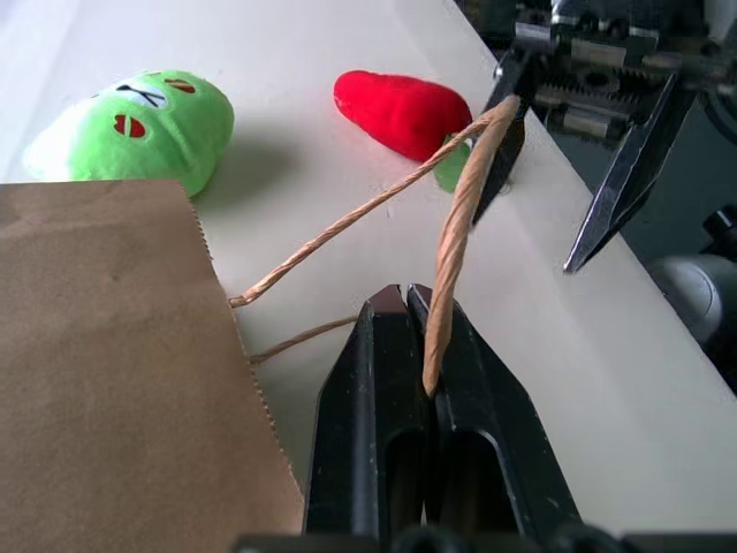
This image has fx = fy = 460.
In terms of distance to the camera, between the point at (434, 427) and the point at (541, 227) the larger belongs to the point at (541, 227).
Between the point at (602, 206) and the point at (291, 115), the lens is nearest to the point at (602, 206).
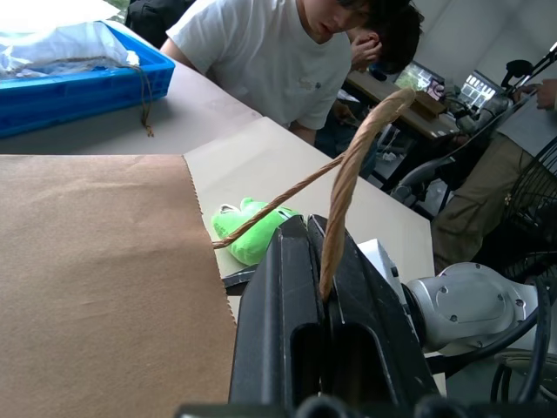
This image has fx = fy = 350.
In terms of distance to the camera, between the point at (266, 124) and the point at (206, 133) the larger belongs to the point at (266, 124).
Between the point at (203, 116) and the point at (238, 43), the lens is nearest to the point at (203, 116).
